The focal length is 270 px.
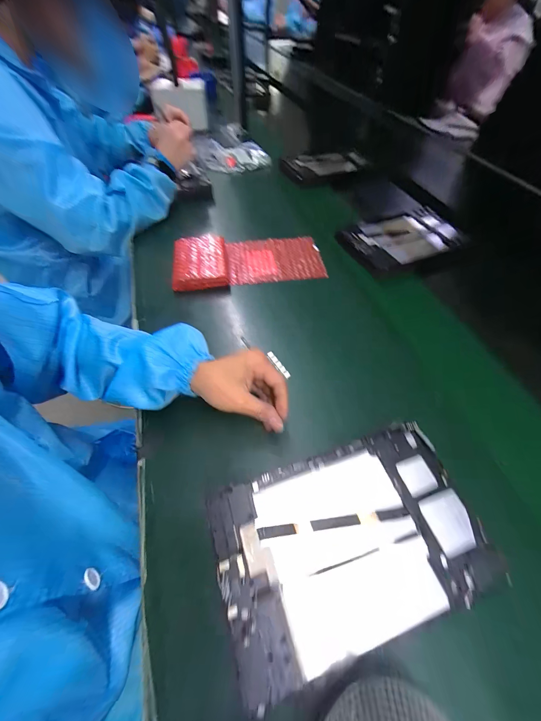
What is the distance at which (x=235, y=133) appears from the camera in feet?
2.971

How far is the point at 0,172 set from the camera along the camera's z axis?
18.37 inches

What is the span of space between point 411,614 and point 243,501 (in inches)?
6.47

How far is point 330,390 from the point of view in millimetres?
475

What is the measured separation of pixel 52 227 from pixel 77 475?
1.663 feet

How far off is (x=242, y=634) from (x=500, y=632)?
0.343m

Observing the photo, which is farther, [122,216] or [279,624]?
[122,216]

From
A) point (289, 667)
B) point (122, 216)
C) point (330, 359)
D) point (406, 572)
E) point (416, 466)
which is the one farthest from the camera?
point (122, 216)

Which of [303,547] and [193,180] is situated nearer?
[303,547]

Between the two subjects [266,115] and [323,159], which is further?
[266,115]

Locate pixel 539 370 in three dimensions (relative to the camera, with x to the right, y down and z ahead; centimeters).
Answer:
(69.8, 2.7, 70.9)

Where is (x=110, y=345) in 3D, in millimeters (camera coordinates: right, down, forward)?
(-186, -18, 317)

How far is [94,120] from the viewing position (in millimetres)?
684

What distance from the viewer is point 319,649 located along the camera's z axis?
0.214 m

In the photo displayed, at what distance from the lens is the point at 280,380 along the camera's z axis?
0.294 metres

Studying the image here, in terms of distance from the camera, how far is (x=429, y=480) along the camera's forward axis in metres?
0.278

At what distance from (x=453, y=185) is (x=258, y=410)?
1.285 metres

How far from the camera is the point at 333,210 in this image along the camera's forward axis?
33.70 inches

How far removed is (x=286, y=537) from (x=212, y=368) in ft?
0.587

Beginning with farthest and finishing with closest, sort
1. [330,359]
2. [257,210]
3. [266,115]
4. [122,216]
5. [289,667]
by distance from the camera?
[266,115] > [257,210] > [122,216] > [330,359] > [289,667]

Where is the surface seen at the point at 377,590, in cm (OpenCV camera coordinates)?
(9.1, 19.5, 23.2)

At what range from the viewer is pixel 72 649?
0.224m

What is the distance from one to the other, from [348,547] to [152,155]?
2.569 ft
